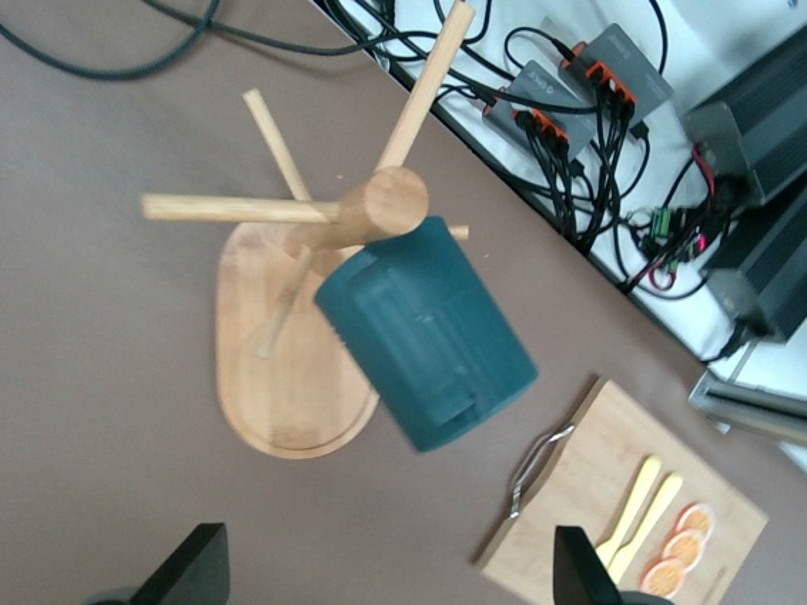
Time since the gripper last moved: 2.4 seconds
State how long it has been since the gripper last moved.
It has been 2.4 seconds since the gripper last moved.

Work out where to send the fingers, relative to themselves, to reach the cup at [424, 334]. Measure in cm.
right: 1.0 centimetres, up: 6.2 centimetres and forward: 7.9 centimetres

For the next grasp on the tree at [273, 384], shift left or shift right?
left

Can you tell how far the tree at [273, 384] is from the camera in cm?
47.0 centimetres

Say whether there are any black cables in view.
Yes, there are several

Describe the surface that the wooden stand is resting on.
A plain brownish-grey tabletop

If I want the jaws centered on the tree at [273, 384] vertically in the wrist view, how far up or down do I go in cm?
up: 0.5 centimetres

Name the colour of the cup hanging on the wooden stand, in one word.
Teal

